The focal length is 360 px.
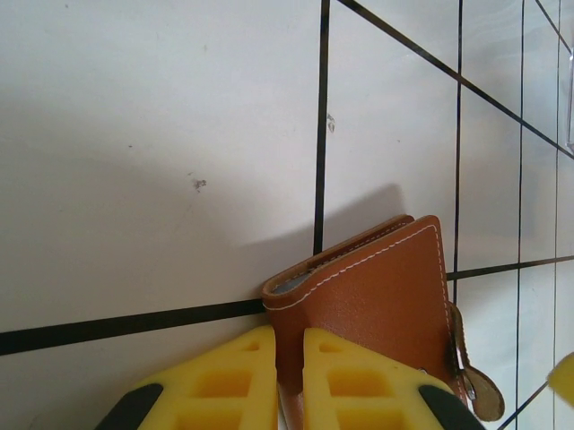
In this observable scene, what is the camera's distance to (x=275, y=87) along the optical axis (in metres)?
0.100

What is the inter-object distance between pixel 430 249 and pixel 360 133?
0.047 m

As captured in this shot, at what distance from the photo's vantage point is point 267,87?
0.098 metres

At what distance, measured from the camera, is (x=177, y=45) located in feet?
0.265

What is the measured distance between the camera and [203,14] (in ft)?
0.279

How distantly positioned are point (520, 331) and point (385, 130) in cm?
20.1

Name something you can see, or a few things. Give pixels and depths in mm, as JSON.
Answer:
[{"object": "card holder", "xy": [381, 292], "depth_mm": 106}]

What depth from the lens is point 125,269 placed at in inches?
2.89

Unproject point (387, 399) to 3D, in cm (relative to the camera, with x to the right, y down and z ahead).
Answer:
(1.7, 3.1, 6.0)

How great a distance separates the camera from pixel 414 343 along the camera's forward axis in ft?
0.385

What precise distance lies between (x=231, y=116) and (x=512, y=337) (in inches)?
9.54

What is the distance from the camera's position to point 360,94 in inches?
4.92

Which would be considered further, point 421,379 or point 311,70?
point 311,70

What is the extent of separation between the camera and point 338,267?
3.79 inches

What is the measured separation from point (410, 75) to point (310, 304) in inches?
4.31

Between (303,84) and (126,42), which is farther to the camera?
(303,84)

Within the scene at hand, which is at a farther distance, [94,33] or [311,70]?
[311,70]

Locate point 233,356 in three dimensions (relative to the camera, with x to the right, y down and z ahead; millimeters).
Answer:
(-11, 30, 75)
